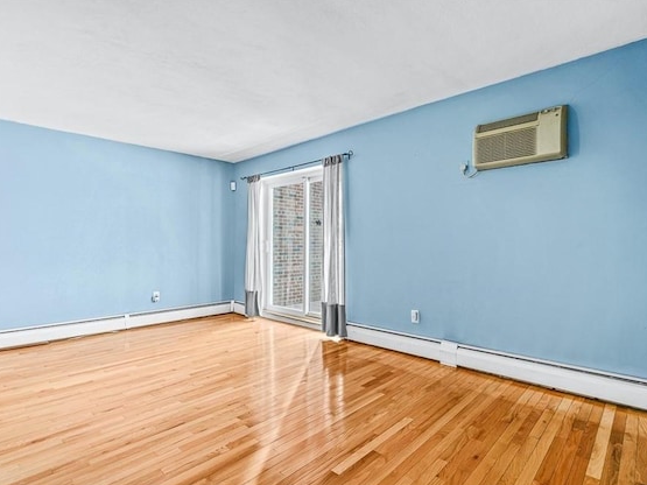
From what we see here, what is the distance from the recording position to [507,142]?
282 centimetres

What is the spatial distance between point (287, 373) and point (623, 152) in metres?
3.06

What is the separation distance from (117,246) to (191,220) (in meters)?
1.09

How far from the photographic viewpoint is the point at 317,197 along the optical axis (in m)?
4.88

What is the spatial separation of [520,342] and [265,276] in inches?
142

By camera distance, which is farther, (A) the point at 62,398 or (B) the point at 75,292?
(B) the point at 75,292

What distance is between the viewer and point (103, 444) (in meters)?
1.95

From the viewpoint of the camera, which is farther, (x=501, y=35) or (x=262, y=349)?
(x=262, y=349)

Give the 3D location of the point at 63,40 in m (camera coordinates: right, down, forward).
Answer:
(-1.74, -1.35, 2.33)

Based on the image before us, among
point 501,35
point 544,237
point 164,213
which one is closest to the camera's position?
point 501,35

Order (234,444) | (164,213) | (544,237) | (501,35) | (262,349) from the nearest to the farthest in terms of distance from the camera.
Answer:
(234,444), (501,35), (544,237), (262,349), (164,213)

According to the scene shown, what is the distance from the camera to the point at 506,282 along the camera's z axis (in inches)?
114

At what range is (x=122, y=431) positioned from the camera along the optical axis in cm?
209

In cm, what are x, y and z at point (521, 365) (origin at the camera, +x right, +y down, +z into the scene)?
(161, 99, 277)

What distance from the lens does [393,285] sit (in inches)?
145

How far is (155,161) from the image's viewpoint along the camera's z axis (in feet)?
16.3

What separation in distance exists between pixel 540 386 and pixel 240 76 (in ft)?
11.3

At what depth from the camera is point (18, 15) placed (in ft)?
6.82

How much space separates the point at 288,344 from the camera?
3914 mm

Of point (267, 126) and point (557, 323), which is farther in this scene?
point (267, 126)

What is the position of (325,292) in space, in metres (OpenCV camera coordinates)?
(0.03, 0.60, 4.17)

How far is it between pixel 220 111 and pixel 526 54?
9.12 feet

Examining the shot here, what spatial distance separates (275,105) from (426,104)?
1.50 metres
